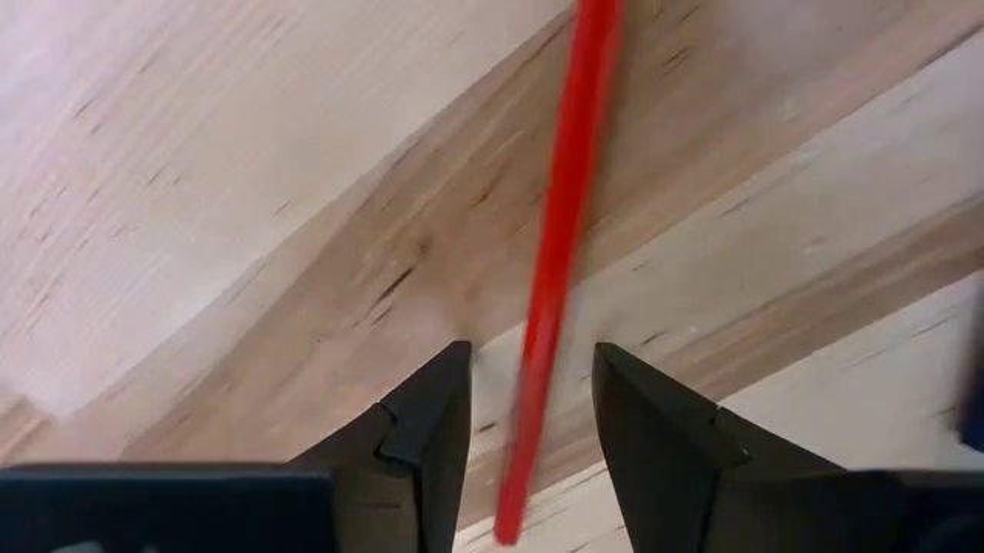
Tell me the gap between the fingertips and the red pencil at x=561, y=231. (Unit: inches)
1.2in.

